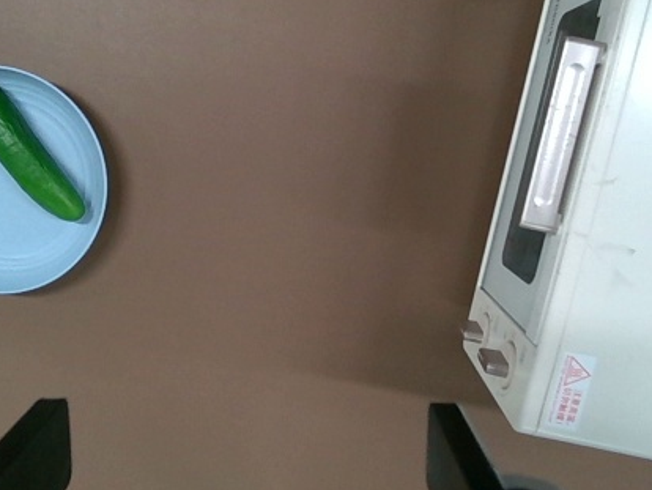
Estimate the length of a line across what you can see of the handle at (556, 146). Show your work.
Actual size ~ 13.1 cm
Edges: (535, 229), (585, 41)
Size in pixels = sqrt((585 - 535)**2 + (229 - 41)**2) = 195 px
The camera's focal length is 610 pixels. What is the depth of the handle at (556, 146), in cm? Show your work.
Distance from the camera = focal length * actual size / size in pixels = 610 * 13.1 / 195 = 41.0 cm
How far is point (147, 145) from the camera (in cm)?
61.4
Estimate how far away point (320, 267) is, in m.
0.624
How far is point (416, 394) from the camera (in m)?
0.637
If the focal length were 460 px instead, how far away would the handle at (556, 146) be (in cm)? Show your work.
Distance from the camera = focal length * actual size / size in pixels = 460 * 13.1 / 195 = 30.9 cm
